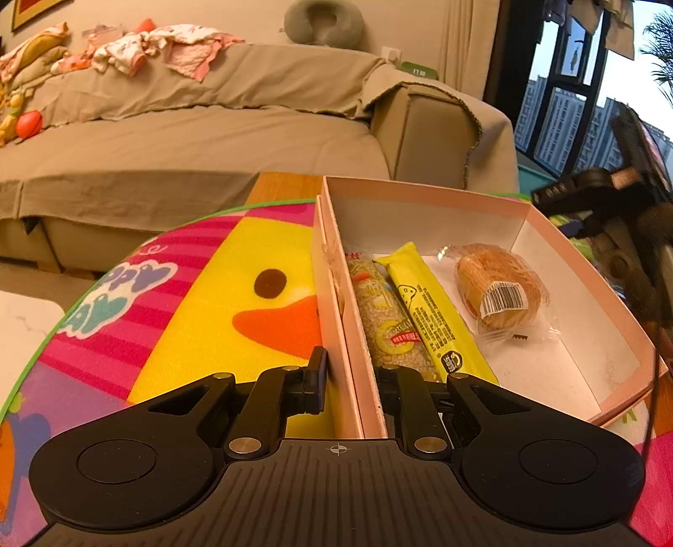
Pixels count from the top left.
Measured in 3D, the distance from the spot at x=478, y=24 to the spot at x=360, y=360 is 110.9 cm.
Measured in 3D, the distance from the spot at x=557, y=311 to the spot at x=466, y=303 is 8.3 cm.
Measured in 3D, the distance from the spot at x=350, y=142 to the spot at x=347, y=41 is 64.0 cm.
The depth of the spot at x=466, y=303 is 20.5 cm.
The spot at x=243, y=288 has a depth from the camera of 20.8 cm.
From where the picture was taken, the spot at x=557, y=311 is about 20.1 cm away.
